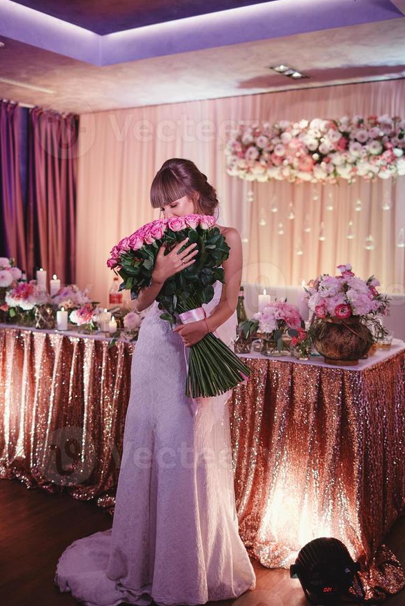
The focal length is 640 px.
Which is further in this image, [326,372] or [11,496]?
[11,496]

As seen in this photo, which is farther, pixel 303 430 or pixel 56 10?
pixel 56 10

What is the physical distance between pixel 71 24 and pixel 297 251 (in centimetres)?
286

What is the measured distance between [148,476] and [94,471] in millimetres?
1225

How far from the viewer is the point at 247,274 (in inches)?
260

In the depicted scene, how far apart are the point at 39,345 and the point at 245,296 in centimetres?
180

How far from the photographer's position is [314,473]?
2.97 metres

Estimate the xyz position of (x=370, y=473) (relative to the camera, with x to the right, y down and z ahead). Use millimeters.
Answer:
(759, 771, 2923)

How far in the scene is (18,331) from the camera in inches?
162

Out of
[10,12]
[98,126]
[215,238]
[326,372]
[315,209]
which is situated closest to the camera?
[215,238]

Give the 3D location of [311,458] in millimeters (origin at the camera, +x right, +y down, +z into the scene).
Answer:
(503, 719, 2975)

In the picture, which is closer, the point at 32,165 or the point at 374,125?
the point at 374,125

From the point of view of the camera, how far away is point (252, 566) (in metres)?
2.95

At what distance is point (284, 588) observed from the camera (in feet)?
9.10

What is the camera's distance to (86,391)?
12.3 feet

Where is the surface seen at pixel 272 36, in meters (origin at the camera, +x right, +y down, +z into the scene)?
(0.47, -1.78, 4.29)

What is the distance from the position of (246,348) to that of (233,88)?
356 centimetres

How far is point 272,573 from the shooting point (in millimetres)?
2901

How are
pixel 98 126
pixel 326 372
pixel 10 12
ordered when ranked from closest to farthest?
pixel 326 372 → pixel 10 12 → pixel 98 126

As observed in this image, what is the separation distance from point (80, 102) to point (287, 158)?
95.6 inches

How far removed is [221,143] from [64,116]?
2.09 meters

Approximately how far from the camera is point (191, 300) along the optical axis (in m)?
2.47

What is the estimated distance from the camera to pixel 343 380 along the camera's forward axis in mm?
2898
